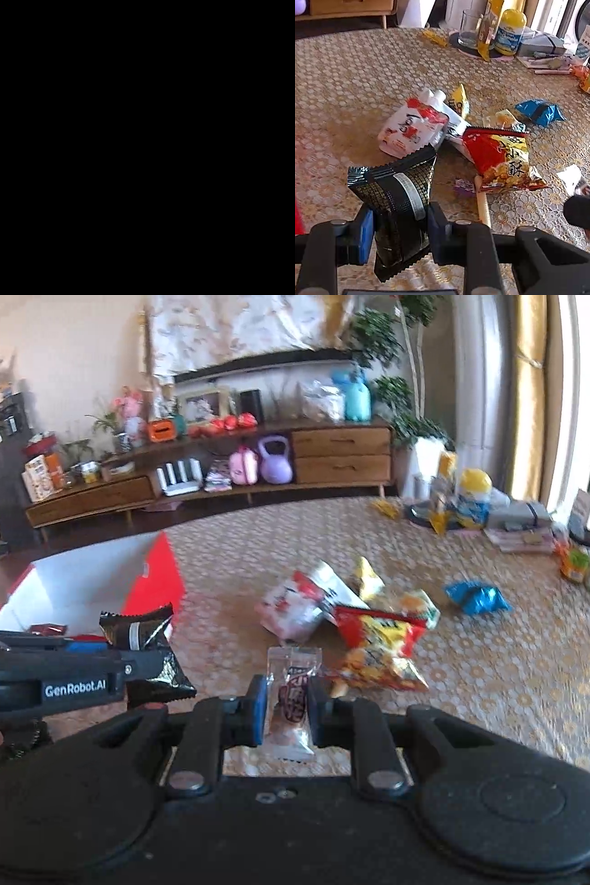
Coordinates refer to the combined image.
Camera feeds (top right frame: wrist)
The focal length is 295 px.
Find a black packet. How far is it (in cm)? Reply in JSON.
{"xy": [399, 202], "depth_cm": 13.8}
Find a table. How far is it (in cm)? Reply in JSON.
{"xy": [364, 81], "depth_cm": 52.4}
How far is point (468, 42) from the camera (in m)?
0.66
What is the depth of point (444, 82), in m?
0.55
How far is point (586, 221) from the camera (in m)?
0.14
